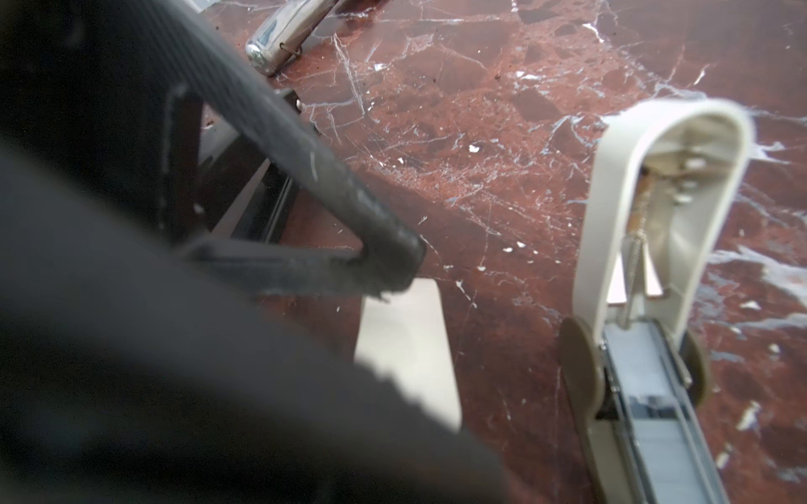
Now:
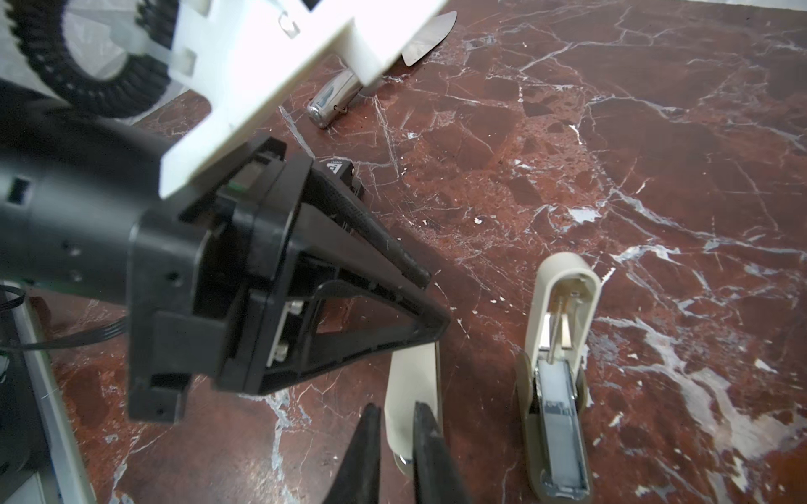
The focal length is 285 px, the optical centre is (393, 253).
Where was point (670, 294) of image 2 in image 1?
[785, 205]
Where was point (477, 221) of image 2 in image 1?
[472, 149]
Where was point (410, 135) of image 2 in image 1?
[378, 66]
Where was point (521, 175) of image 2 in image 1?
[527, 87]
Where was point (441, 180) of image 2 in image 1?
[420, 109]
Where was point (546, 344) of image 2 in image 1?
[620, 294]
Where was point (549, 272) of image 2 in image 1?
[627, 137]
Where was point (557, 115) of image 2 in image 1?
[564, 17]
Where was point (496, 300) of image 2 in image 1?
[511, 247]
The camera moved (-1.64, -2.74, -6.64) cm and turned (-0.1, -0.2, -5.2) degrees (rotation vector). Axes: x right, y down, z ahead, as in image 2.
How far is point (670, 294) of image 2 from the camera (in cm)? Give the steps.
In image 1: (785, 205)
Lens distortion: small
Without the rotation = (785, 205) rotated by (0.1, 0.2, 5.2) degrees = (791, 240)
Shift in x = 791 - 670 = 121 px
Pixels from centre = 791 - 393 = 398 px
Depth = (focal length * move right - pixels from centre * move ahead) / shift = (285 * (-1.64) - 398 * (-6.64)) / 121 = (-467.4 - (-2642.72)) / 121 = 2175.32 / 121 = 18.0 cm
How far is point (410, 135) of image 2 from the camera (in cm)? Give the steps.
In image 1: (378, 66)
Lens distortion: small, but non-square pixels can throw off triangulation
Depth by eye ~ 29.9 cm
